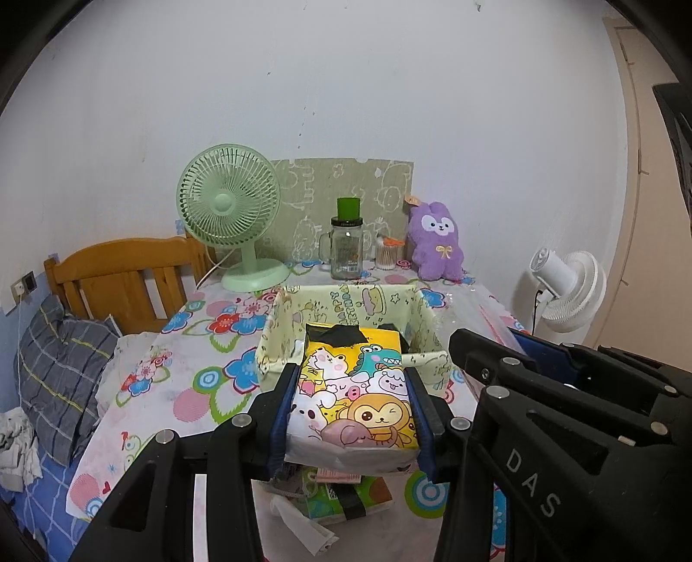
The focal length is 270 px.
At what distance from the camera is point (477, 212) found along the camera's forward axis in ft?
2.304

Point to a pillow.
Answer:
[61, 368]

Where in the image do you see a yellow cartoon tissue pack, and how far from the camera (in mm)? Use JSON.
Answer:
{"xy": [355, 389], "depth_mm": 100}

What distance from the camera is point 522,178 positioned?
2.129 feet

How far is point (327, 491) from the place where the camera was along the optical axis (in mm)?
188

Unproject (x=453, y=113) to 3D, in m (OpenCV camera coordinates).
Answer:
(0.289, -0.521, 0.557)

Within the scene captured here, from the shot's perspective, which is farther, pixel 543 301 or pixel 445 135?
pixel 543 301

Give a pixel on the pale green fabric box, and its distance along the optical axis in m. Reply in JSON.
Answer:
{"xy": [426, 320], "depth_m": 0.314}

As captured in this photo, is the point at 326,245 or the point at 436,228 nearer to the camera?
the point at 436,228

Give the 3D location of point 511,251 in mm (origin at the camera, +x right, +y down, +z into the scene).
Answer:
(549, -171, 769)

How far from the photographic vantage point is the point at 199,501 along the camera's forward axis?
175mm

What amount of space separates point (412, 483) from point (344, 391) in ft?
0.633

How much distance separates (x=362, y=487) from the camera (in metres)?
0.193

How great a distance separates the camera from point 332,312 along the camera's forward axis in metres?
0.374

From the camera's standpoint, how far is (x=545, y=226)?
2.394ft

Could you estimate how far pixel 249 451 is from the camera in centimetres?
6.5

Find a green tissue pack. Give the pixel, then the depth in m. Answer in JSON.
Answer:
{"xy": [342, 497], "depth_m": 0.183}

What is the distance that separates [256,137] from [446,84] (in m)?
0.540

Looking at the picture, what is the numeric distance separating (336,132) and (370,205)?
8.67 inches

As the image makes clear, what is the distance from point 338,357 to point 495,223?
0.811m

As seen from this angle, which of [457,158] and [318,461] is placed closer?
[318,461]

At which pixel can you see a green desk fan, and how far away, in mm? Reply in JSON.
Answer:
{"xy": [229, 208], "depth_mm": 438}
